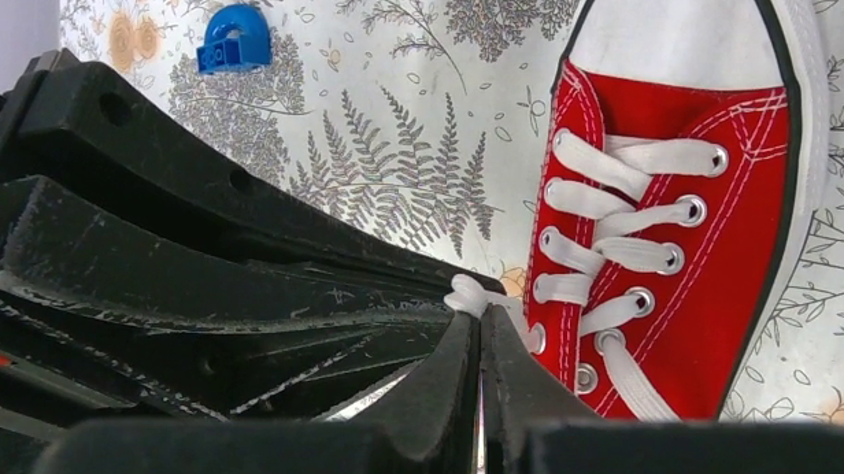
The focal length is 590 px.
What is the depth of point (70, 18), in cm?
50.6
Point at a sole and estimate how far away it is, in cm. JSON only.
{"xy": [792, 4], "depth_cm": 16.4}
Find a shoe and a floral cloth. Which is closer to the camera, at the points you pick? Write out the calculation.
Shoe: pixel (687, 136), depth ≈ 17.6 cm
Floral cloth: pixel (417, 2), depth ≈ 28.3 cm
Compare the depths: 17.6 < 28.3
Answer: shoe
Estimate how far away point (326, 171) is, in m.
0.336
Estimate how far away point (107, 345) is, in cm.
12.3
